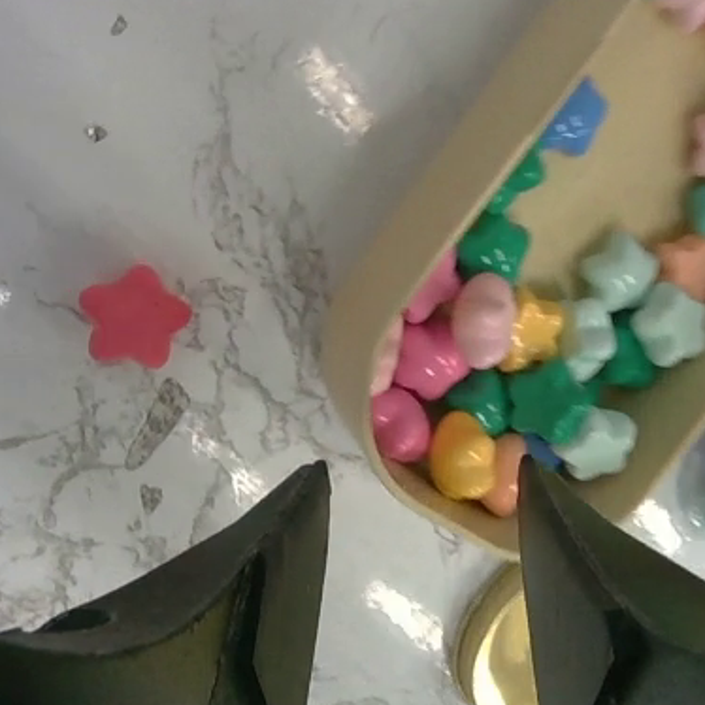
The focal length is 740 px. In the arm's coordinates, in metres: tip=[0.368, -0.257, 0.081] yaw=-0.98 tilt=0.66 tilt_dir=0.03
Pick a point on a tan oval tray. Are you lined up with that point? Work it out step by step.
Tan oval tray: pixel (379, 289)
Spot straight below the gripper: (382, 434)
Gap right in the image ≈ 0.002 m
Gap up in the image ≈ 0.032 m
Image right, in the arm's axes = (cos(yaw), sin(yaw)) = (cos(-0.98), sin(-0.98)) = (0.557, -0.830)
Image up, in the arm's axes = (-sin(yaw), cos(yaw)) = (0.830, 0.557)
Move = gap right × image right + gap up × image up = 0.002 × (0.557, -0.830) + 0.032 × (0.830, 0.557) = (0.028, 0.016) m
Goal = tip + move = (0.368, -0.257) + (0.028, 0.016) = (0.396, -0.241) m
Distance to move = √(0.028² + 0.016²) = 0.032 m
Lined up (within 0.02 m)? 0.032 ≥ 0.02, so no
